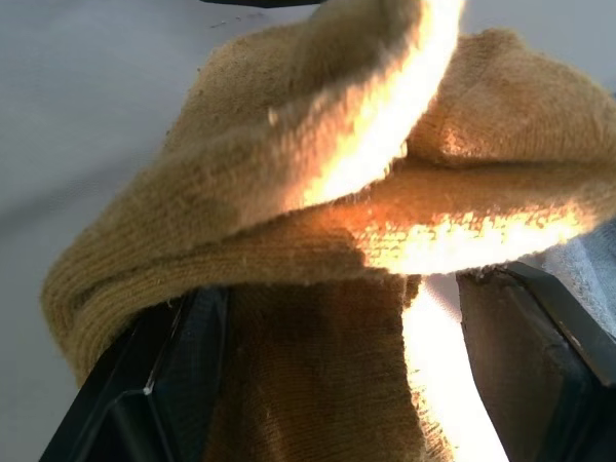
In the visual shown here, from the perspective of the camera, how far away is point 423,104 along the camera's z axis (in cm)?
6.1

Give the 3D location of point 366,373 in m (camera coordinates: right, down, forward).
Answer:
(0.013, 0.031, 0.088)

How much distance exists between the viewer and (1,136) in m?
0.112

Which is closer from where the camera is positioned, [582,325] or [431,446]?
[582,325]

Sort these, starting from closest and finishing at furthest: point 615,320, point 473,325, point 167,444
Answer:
point 167,444 < point 473,325 < point 615,320

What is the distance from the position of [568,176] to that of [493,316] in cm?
2.9

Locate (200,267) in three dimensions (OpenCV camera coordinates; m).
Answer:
(-0.016, 0.005, 0.061)

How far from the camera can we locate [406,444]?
0.083 meters

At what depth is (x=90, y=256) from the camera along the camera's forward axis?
0.207 feet

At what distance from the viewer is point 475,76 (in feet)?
0.233

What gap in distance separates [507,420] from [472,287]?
2.6 centimetres

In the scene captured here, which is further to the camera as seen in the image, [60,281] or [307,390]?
[307,390]

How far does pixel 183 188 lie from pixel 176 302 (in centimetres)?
2.5

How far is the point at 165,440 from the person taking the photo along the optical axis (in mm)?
61

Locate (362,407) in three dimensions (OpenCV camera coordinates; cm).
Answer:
(1.2, 3.7, 8.6)

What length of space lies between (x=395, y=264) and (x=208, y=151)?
0.031m

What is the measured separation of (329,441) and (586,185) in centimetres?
6.7

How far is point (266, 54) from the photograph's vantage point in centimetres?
8.8

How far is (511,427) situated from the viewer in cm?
7.0

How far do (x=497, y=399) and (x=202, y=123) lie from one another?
77mm

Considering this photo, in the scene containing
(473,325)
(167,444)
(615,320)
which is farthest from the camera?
(615,320)

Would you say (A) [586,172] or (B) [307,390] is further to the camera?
(B) [307,390]

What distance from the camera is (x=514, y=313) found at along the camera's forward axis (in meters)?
0.069
